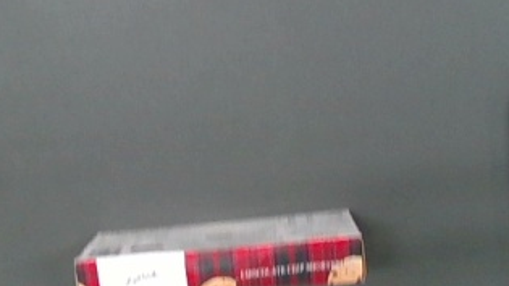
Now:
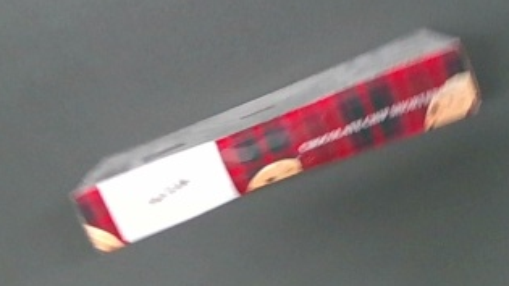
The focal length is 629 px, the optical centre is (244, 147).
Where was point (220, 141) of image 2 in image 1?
[187, 253]
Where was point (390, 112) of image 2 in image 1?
[306, 266]
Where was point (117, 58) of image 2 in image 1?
[130, 167]
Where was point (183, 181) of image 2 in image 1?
[154, 273]
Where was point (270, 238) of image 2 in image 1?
out of view
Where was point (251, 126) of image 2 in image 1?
[211, 250]
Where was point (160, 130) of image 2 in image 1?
[146, 225]
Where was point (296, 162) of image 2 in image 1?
[235, 283]
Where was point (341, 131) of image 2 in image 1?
[271, 269]
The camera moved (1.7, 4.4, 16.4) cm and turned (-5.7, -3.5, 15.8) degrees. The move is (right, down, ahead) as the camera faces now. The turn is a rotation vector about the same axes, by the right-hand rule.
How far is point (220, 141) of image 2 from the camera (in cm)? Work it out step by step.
Match in image 1: (187, 253)
Lens distortion: small
Without the rotation = (187, 253) rotated by (5.7, 3.5, -15.8) degrees = (248, 196)
Shift in y = 196 - 141 = 55 px
Pixels from centre = 196 - 147 = 49 px
Depth = (focal length * move down - pixels from centre * move ahead) / shift = (629 * 4.4 - 49 * 16.4) / 55 = (2767.6 - 803.6) / 55 = 1964 / 55 = 35.7 cm
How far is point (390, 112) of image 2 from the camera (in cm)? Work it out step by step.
Match in image 1: (306, 266)
Lens distortion: small
Without the rotation = (306, 266) rotated by (5.7, 3.5, -15.8) degrees = (365, 177)
Shift in y = 177 - 112 = 65 px
Pixels from centre = 177 - 147 = 30 px
Depth = (focal length * move down - pixels from centre * move ahead) / shift = (629 * 4.4 - 30 * 16.4) / 65 = (2767.6 - 492) / 65 = 2275.6 / 65 = 35.0 cm
